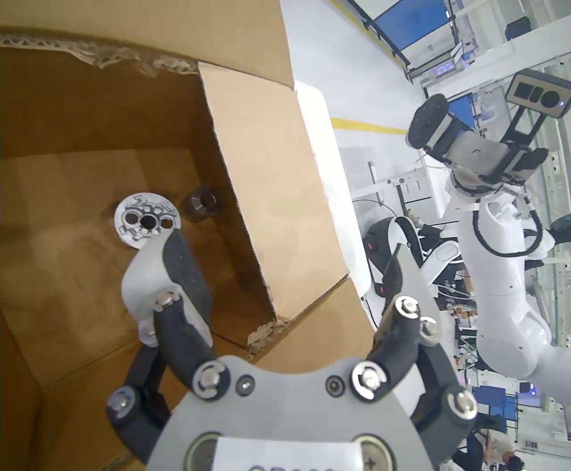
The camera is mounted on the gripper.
A straight line from the surface at (344,224) to the small dark metal sleeve seen at (201,204) would be 41.5 cm long.
A straight line from the surface at (380,75) to the surface at (314,81) would be 194.3 cm long.
A straight line from the surface at (408,351) to the surface at (68,92) would be 24.8 cm long.
A straight line from the surface at (515,235) to the surface at (475,103) would be 658.3 cm long.
The camera depth at the surface at (68,92) is 13.5 cm.
Ranking the small dark metal sleeve seen at (201,204) and the surface at (314,81) by depth, the farther comes out as the surface at (314,81).
The surface at (408,351) sits 6.8 cm from the camera.
The estimated depth of the surface at (515,235) from the camera is 28.3 cm.
